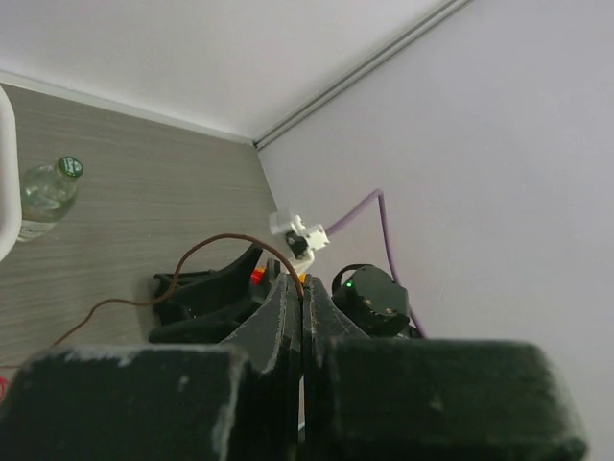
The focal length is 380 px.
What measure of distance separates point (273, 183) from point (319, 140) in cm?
18.4

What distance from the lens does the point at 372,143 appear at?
37.28 inches

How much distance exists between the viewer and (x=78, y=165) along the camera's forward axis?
1.456 feet

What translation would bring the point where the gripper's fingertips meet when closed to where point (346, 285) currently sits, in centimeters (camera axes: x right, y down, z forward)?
(4.1, 3.3, 21.4)

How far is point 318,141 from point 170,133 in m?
0.387

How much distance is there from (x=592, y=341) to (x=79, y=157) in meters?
1.001

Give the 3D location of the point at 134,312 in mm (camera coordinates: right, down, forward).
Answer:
(-279, 129, 602)

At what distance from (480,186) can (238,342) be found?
844 mm

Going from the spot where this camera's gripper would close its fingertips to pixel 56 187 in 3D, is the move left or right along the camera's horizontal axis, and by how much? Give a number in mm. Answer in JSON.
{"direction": "left", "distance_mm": 298}

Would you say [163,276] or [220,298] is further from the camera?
[163,276]

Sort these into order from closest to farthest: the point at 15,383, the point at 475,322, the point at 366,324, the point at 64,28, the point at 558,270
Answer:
the point at 15,383, the point at 366,324, the point at 64,28, the point at 558,270, the point at 475,322

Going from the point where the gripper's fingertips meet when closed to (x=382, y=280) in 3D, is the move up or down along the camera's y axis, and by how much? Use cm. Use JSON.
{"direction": "down", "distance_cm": 2.9}

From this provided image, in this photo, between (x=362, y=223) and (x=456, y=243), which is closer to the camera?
(x=456, y=243)

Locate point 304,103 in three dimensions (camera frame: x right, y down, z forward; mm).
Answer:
(-9, -352, 1025)

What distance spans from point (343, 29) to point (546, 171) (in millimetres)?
514

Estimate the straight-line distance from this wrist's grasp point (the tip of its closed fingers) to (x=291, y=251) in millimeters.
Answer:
208

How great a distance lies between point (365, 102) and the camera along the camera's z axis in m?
0.955

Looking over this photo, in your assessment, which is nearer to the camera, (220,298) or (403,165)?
(220,298)

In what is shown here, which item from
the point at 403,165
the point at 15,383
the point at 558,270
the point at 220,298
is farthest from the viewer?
the point at 403,165

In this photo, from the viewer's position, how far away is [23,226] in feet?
1.555

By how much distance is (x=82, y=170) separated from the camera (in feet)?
1.464

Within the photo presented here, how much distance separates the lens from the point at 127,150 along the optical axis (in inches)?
28.58

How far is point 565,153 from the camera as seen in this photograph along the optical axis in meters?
0.731

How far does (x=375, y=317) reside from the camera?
0.349 metres

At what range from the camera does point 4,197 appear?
39.4cm

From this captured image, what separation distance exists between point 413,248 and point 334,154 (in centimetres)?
32.5

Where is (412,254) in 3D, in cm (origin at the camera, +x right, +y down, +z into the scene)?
(25.0, 5.1, 90.3)
